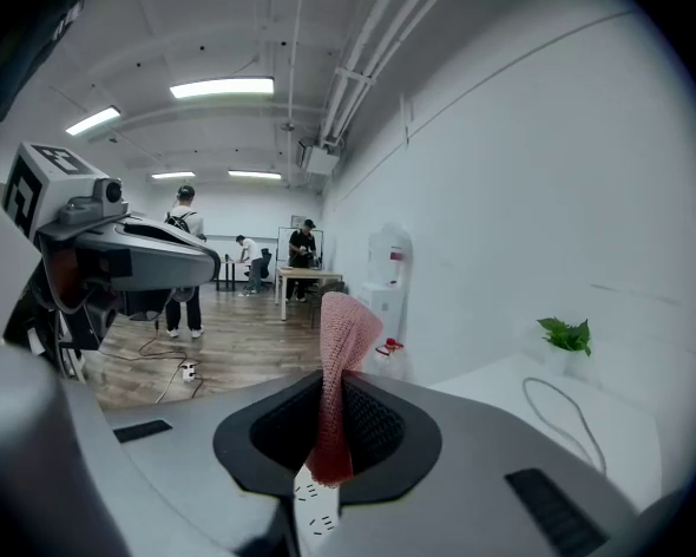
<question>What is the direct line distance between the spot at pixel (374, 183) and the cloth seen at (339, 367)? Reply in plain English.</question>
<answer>The distance from the spot at pixel (374, 183) to the cloth seen at (339, 367) is 221.4 cm.</answer>
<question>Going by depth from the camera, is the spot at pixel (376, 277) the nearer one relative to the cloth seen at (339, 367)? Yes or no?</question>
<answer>No.</answer>
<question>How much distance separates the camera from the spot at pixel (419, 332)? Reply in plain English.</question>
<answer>From the viewpoint of this photo, the spot at pixel (419, 332) is 118.6 cm away.</answer>
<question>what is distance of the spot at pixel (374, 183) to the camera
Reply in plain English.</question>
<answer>Relative to the camera, the spot at pixel (374, 183) sits at a depth of 195.3 cm.</answer>
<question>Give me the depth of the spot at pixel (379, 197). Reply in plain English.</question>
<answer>In camera coordinates, the spot at pixel (379, 197) has a depth of 185.3 cm.</answer>
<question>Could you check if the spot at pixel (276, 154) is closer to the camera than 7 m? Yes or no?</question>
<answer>Yes.</answer>
